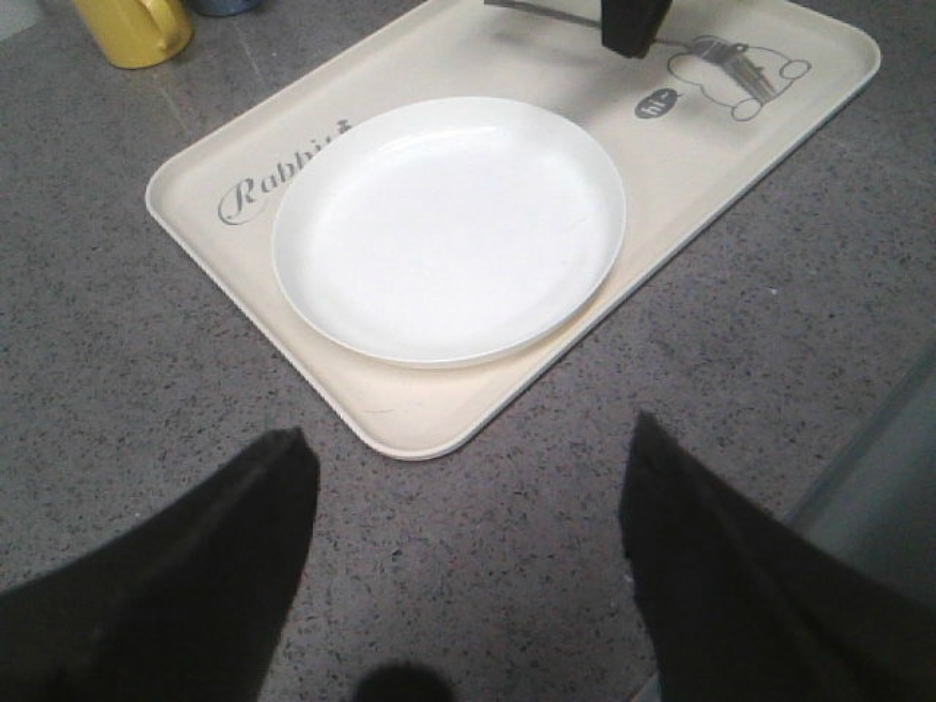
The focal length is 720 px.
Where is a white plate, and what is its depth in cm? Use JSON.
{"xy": [449, 230], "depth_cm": 38.6}
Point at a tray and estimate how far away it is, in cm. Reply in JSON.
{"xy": [688, 139], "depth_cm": 40.8}
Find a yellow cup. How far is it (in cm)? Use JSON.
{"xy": [138, 32], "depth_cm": 50.0}
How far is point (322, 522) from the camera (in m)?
0.304
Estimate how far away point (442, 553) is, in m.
0.290
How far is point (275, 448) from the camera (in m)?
0.105
